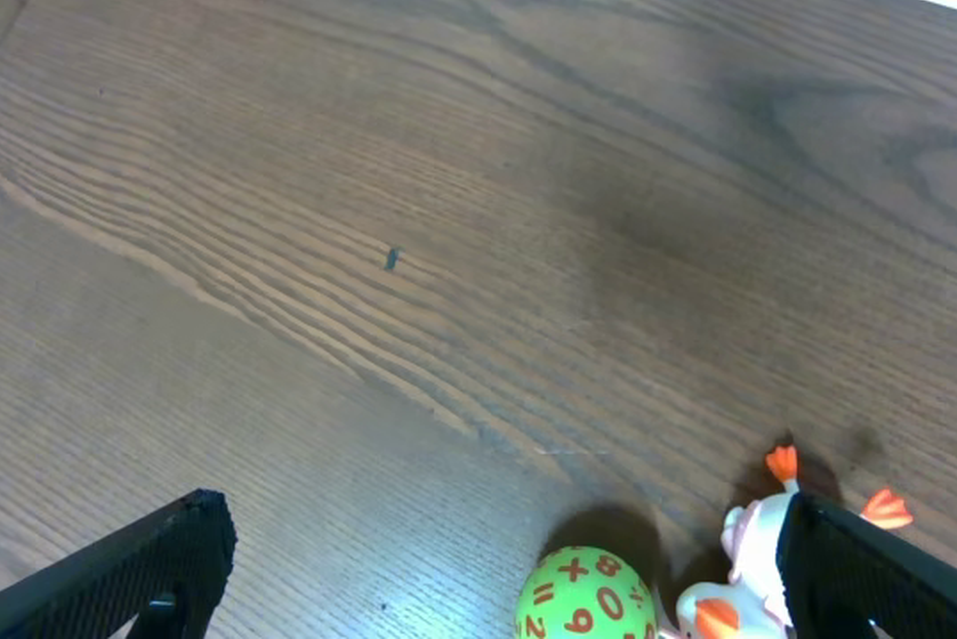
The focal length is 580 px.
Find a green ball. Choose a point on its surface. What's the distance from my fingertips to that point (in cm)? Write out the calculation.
Where the fingertips would meet: pixel (489, 524), depth ≈ 9.5 cm
Green ball: pixel (584, 600), depth ≈ 25.1 cm
Ahead = object depth − fingertip depth = 25.1 − 9.5 = 15.6 cm
Right of the fingertips ≈ 4.0 cm
Down from the fingertips ≈ 8.9 cm
Straight-line distance = √(ahead² + right² + down²) = √(15.6² + 4.0² + 8.9²) = 18.4 cm
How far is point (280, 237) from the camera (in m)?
0.370
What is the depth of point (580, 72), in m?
0.367
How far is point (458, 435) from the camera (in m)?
0.330
